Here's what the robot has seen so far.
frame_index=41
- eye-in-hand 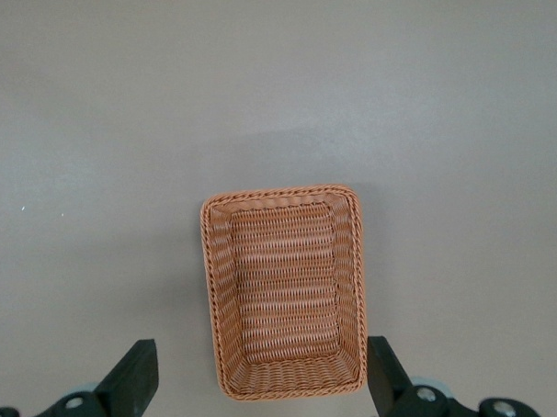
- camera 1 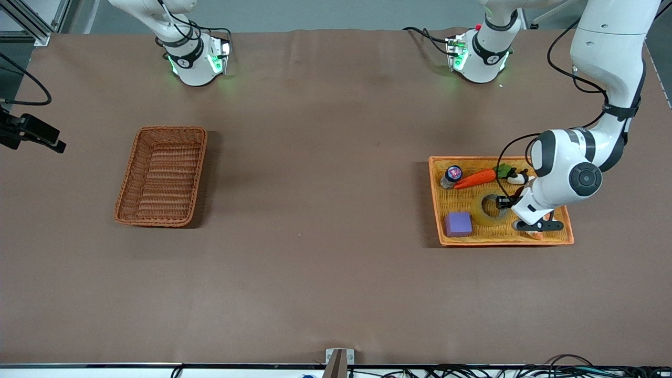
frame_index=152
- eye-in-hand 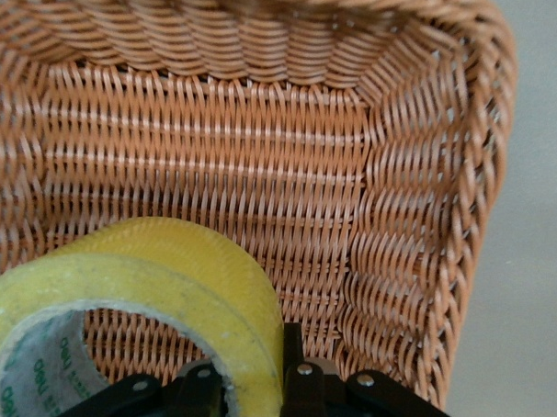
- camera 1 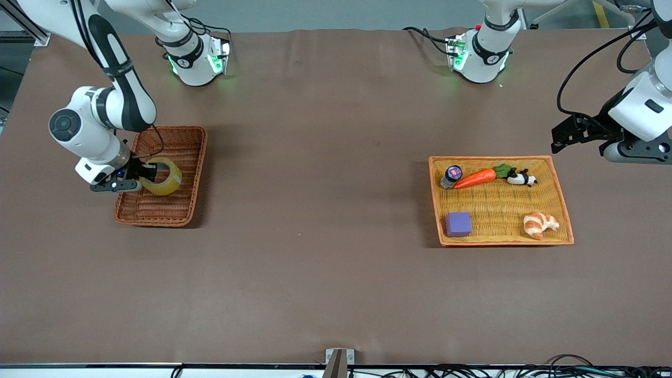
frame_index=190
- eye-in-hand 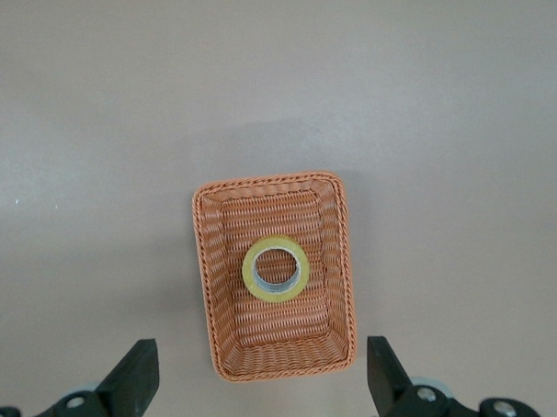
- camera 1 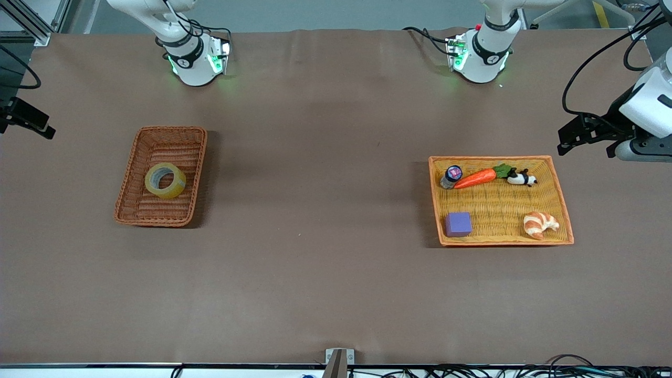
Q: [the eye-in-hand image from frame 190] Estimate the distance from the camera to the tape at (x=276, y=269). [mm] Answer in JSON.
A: {"answer_mm": 636}
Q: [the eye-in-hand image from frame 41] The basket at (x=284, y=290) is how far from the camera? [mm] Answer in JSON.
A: {"answer_mm": 609}
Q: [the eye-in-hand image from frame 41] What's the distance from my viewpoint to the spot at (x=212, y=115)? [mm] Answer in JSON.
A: {"answer_mm": 586}
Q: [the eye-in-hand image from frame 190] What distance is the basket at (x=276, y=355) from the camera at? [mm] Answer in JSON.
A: {"answer_mm": 627}
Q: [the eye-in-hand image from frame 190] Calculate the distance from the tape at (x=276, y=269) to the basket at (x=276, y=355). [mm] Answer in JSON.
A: {"answer_mm": 153}
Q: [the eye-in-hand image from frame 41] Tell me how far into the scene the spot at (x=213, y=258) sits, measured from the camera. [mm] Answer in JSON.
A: {"answer_mm": 558}
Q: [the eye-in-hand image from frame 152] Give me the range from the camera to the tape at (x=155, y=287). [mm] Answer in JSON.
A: {"answer_mm": 97}
